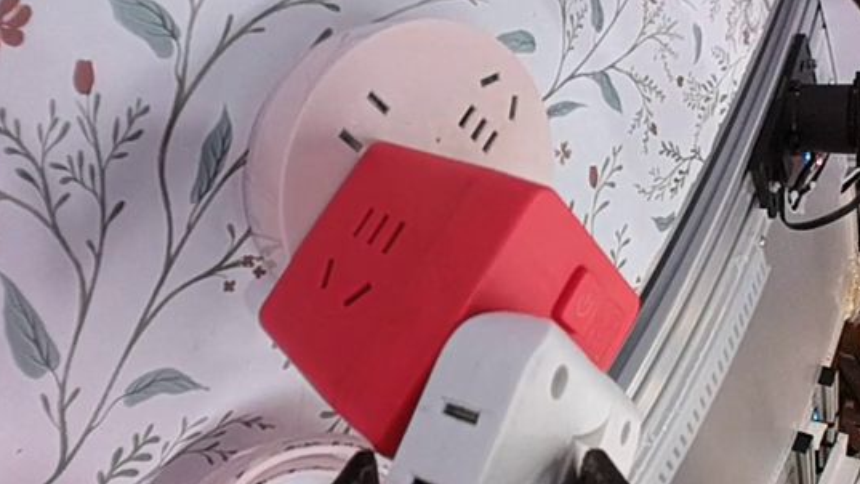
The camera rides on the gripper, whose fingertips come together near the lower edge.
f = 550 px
sideways and vertical correction to aim the gripper at the red cube located at column 430, row 242?
Answer: left by 0.010 m, up by 0.034 m
How far does the hand have to reach forward to get level with the red cube located at column 430, row 242?
Answer: 0.030 m
